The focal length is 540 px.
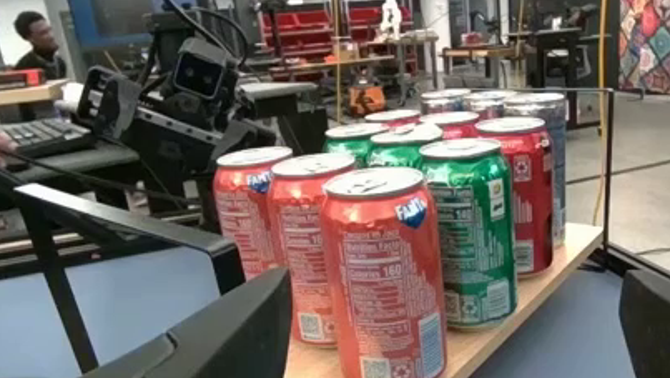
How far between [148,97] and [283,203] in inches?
12.90

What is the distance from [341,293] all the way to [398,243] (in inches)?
1.77

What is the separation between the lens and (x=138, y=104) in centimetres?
60.6

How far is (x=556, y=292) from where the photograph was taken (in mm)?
450

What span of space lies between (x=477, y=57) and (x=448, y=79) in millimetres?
335

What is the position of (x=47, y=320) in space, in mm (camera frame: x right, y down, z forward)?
(-297, 138, 605)

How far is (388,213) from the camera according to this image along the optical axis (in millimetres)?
279

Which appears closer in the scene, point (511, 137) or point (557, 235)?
point (511, 137)

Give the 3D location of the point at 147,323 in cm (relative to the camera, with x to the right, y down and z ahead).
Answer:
(-15.7, 11.6, 48.2)

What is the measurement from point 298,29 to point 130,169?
3914 millimetres

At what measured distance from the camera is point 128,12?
137.9 cm

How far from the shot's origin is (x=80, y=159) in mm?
1207

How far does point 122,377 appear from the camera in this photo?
0.221ft

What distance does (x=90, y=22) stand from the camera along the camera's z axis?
1.586m

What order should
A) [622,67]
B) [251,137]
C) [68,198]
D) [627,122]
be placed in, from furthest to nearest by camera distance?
1. [622,67]
2. [627,122]
3. [251,137]
4. [68,198]

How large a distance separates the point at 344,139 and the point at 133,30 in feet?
3.634

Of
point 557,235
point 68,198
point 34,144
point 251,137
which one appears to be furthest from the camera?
point 34,144

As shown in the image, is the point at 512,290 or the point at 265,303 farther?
the point at 512,290

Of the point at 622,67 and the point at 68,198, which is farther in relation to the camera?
the point at 622,67

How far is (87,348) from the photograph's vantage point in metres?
0.376

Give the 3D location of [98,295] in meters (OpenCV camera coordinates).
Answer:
(-0.225, 0.104, 0.554)

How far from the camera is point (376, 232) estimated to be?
0.277 metres

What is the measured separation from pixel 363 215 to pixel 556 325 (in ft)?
0.703
